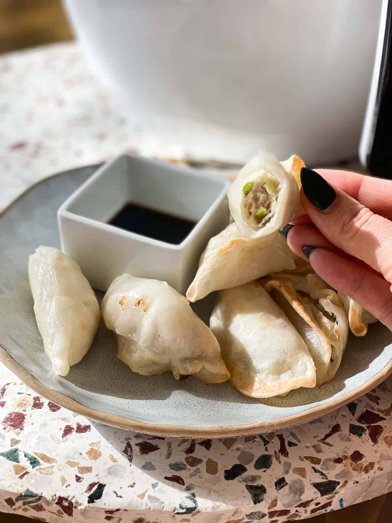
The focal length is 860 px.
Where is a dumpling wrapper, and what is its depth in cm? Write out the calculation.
Location: (62, 307)
Edges: (50, 247), (74, 364)
Size in the image = √((74 − 50)² + (364 − 247)²) = 119 px
True size ≈ 6.0 cm
Depth = focal length × true size ÷ size in the image = 860 × 6.0 ÷ 119 = 43.4 cm
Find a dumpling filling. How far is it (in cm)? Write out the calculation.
Location: (260, 200)
Edges: (252, 228), (268, 172)
Size in the image = √((268 − 252)² + (228 − 172)²) = 58 px
True size ≈ 2.7 cm
Depth = focal length × true size ÷ size in the image = 860 × 2.7 ÷ 58 = 40.0 cm
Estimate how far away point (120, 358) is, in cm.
42.2
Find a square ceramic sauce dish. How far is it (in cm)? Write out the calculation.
Location: (142, 221)
Edges: (61, 236), (227, 205)
Size in the image = √((227 − 61)² + (236 − 205)²) = 169 px
True size ≈ 9.7 cm
Depth = focal length × true size ÷ size in the image = 860 × 9.7 ÷ 169 = 49.4 cm
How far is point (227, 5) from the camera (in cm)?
49.1
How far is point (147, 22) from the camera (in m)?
0.51
